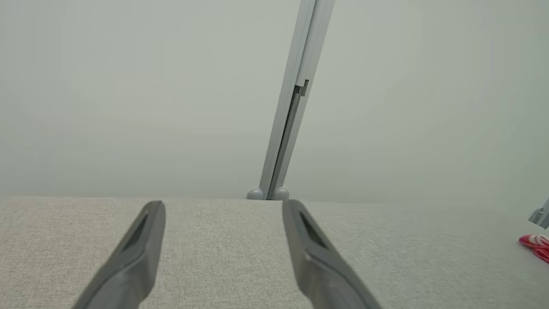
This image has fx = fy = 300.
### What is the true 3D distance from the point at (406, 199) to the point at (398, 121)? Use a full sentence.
Measured point to point, the point at (406, 199) and the point at (398, 121) are 25.4 cm apart.

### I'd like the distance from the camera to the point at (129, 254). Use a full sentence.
From the viewpoint of this photo, the point at (129, 254) is 7.2 cm away.

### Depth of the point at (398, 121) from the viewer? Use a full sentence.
Relative to the camera, the point at (398, 121) sits at a depth of 78.8 cm.

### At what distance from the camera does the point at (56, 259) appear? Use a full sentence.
Seen from the camera, the point at (56, 259) lies at a depth of 21.8 cm.

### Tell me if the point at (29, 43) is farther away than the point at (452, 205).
No.

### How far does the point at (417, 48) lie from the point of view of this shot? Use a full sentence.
From the viewpoint of this photo, the point at (417, 48) is 72.4 cm away.

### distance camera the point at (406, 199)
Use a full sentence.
The distance from the camera to the point at (406, 199) comes out to 90.6 cm.

